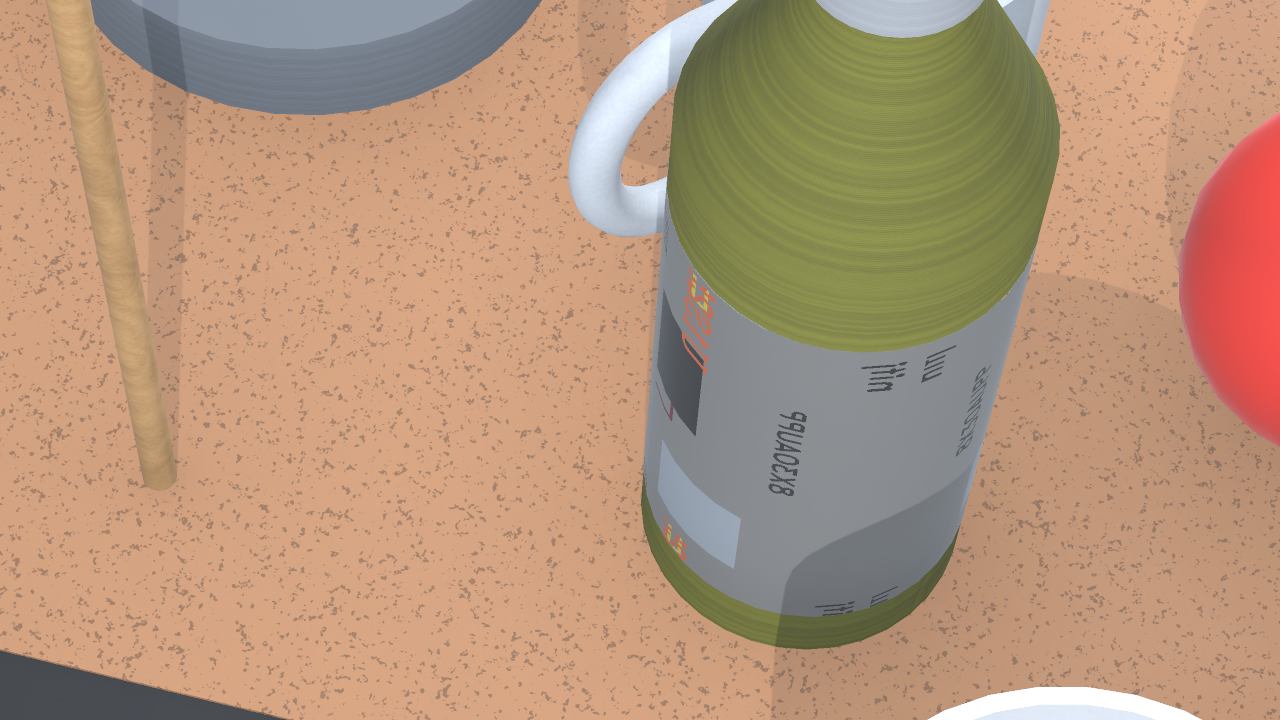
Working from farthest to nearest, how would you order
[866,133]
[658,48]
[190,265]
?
[190,265] > [658,48] > [866,133]

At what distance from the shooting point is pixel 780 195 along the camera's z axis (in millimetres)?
514

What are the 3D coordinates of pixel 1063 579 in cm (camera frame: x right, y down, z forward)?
(8.2, 4.2, 64.6)

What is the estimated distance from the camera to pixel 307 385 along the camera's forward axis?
26.01 inches

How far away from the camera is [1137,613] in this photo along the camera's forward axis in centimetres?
64.3

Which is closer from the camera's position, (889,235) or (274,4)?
(889,235)

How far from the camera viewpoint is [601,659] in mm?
634

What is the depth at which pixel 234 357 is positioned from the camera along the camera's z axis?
0.663 m

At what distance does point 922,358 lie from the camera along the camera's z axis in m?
0.541

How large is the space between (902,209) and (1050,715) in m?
0.086

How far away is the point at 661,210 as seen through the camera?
651 mm

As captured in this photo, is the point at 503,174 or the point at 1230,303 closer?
the point at 1230,303

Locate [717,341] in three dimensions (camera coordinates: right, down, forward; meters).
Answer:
(0.013, -0.003, 0.552)

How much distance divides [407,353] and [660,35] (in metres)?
0.096

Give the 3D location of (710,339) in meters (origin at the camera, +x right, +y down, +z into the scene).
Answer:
(0.012, -0.003, 0.553)

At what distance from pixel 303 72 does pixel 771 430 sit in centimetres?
16.1

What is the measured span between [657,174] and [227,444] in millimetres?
106

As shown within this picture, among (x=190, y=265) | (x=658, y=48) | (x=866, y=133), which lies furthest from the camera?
(x=190, y=265)

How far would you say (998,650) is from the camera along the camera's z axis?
0.638 metres

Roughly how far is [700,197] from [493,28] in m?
0.178

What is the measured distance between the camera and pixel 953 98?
0.502 meters

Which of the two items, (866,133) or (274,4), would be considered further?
(274,4)

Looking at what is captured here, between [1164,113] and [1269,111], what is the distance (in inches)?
0.88
